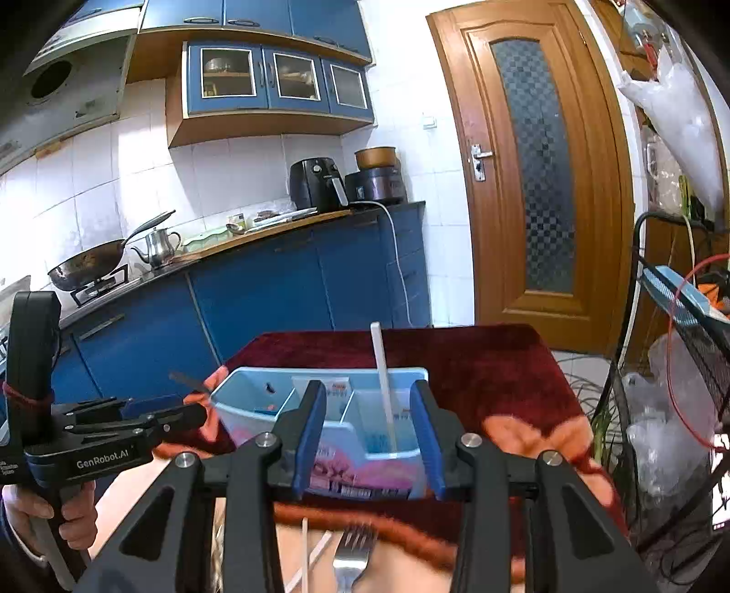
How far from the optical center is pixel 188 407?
0.538 feet

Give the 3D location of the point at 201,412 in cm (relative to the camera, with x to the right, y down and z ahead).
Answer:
(-12.2, 7.1, 17.4)

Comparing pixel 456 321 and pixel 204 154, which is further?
pixel 456 321

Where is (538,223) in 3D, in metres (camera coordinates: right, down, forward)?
(0.792, -0.427, 1.055)

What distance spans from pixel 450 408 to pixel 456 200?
1.30 m

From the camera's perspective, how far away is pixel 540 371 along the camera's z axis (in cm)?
32.3

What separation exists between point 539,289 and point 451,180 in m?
0.71

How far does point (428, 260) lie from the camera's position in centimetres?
158.1

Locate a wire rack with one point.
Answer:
(693, 328)

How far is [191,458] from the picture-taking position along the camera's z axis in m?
0.07

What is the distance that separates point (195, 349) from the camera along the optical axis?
2.260 feet

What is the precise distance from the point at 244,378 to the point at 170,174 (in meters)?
1.18

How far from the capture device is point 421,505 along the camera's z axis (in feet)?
0.66

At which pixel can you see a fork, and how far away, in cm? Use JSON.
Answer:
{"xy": [351, 556], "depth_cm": 16.0}

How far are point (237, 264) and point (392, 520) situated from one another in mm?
761

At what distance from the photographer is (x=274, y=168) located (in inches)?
50.21

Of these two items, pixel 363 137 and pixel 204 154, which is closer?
pixel 204 154

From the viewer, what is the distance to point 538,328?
124.8 cm

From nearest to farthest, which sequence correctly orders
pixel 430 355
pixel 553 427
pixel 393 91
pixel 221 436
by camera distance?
pixel 553 427
pixel 221 436
pixel 430 355
pixel 393 91
